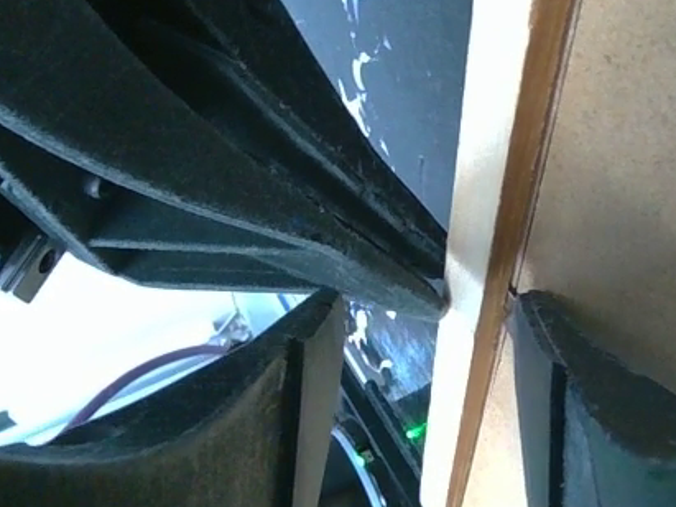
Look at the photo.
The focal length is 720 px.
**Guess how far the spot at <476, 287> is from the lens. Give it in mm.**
151 mm

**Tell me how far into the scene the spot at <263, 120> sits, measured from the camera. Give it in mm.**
143 mm

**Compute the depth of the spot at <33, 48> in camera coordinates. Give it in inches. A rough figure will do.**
4 in

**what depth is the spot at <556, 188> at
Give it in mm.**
121 mm

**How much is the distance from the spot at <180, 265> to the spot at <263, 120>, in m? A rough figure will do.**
0.05 m

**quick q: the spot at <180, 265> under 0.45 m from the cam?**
Yep

